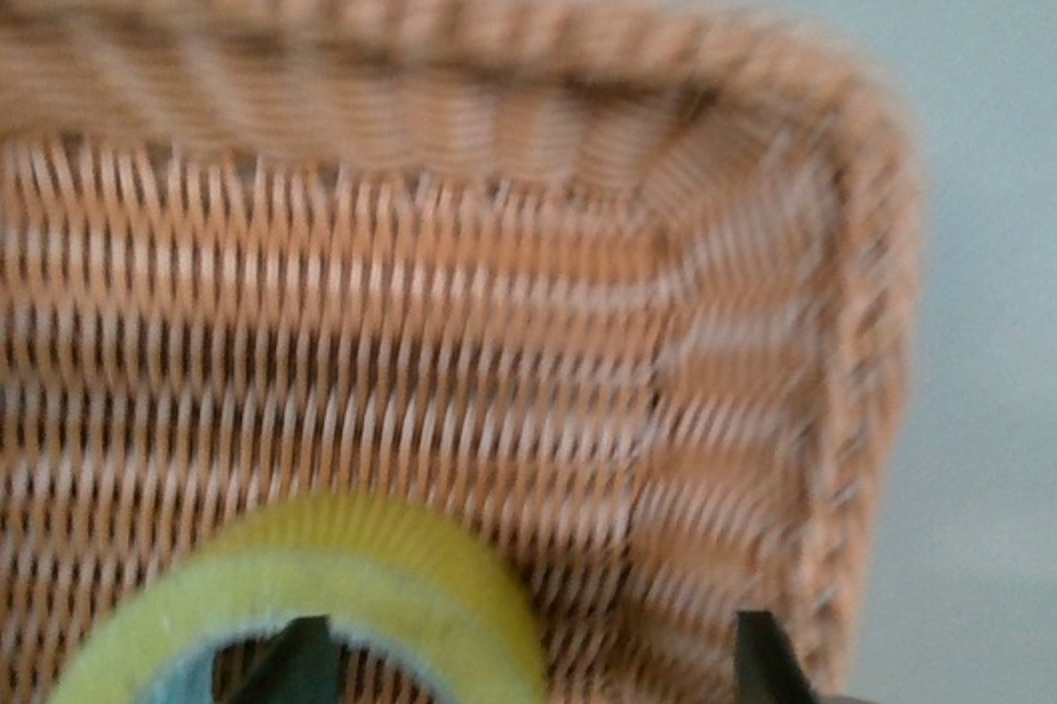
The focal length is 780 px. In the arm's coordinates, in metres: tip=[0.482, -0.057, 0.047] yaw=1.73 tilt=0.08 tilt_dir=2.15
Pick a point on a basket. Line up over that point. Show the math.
Basket: at (547, 263)
Going straight down, the gripper lands at: (531, 562)
Error right in the image ≈ 0.006 m
Error up in the image ≈ 0.080 m
Image right, in the arm's axes = (cos(yaw), sin(yaw)) = (cos(1.73), sin(1.73)) = (-0.159, 0.987)
Image up, in the arm's axes = (-sin(yaw), cos(yaw)) = (-0.987, -0.159)
Move = error right × image right + error up × image up = 0.006 × (-0.159, 0.987) + 0.080 × (-0.987, -0.159) = (-0.080, -0.007) m
Goal = tip + move = (0.482, -0.057) + (-0.080, -0.007) = (0.402, -0.064) m
Length of the move = √((-0.080)² + (-0.007)²) = 0.080 m
Lined up before moving (within 0.02 m)? 0.080 ≥ 0.02, so no
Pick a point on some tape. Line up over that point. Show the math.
Tape: at (409, 591)
Going straight down, the gripper lands at: (531, 562)
Error right in the image ≈ -0.027 m
Error up in the image ≈ 0.011 m, ignoring height (the point only appears below the landing spot because of the viewpoint)
Image right, in the arm's axes = (cos(yaw), sin(yaw)) = (cos(1.73), sin(1.73)) = (-0.159, 0.987)
Image up, in the arm's axes = (-sin(yaw), cos(yaw)) = (-0.987, -0.159)
Move = error right × image right + error up × image up = -0.027 × (-0.159, 0.987) + 0.011 × (-0.987, -0.159) = (-0.007, -0.028) m
Goal = tip + move = (0.482, -0.057) + (-0.007, -0.028) = (0.475, -0.085) m
Length of the move = √((-0.007)² + (-0.028)²) = 0.029 m
Lined up before moving (within 0.02 m)? 0.029 ≥ 0.02, so no
